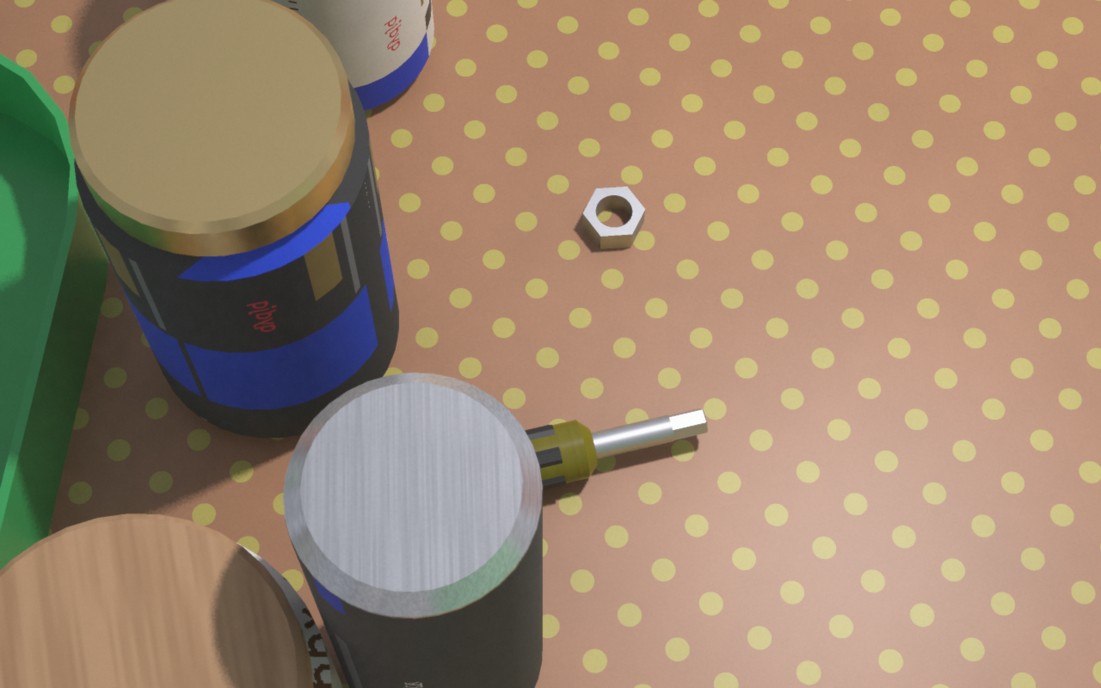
> Calculate the distance from the jar at pixel (238, 208) to the nut at pixel (613, 201). [centimeters]
Between the jar at pixel (238, 208) and the nut at pixel (613, 201), the distance is 16.4 cm.
> At what distance from the camera does the nut at pixel (613, 201) appear? [centimeters]
Seen from the camera, the nut at pixel (613, 201) lies at a depth of 54.4 cm.
> Can you tell if the can at pixel (421, 535) is more than 50 cm away from the camera? Reply YES or NO.
NO
> Between the can at pixel (421, 535) and the spot at pixel (356, 81), how far is it? [centimeters]
The real-world distance between the spot at pixel (356, 81) and the can at pixel (421, 535) is approximately 21.2 cm.
> What's the distance from my viewpoint to the jar at pixel (238, 208)? [centimeters]
The distance between the lens and the jar at pixel (238, 208) is 40.6 cm.
> How much distance separates the camera from the spot at pixel (172, 175)? [centimeters]
The spot at pixel (172, 175) has a depth from the camera of 40.9 cm.
> Find the distance between the spot at pixel (486, 171) and the camera. [centimeters]
The range from the camera to the spot at pixel (486, 171) is 55.3 cm.
